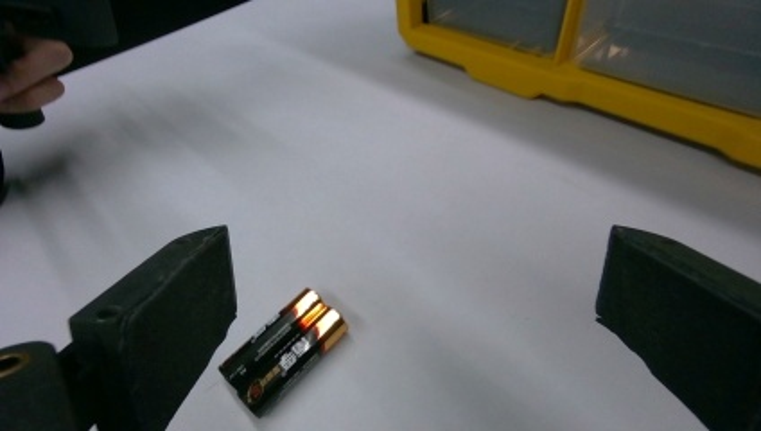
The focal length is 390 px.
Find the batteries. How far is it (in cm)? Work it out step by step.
Position in the image: (284, 349)
Edge pixels: (263, 327), (302, 370)
Size in the image = √((302 − 263)² + (370 − 327)²) = 58 px
Physical size ≈ 2.4 cm
Depth = focal length × physical size ÷ size in the image = 390 × 2.4 ÷ 58 = 16.1 cm
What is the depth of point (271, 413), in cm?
15.0
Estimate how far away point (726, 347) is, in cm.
6.5
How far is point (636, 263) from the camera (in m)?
0.082
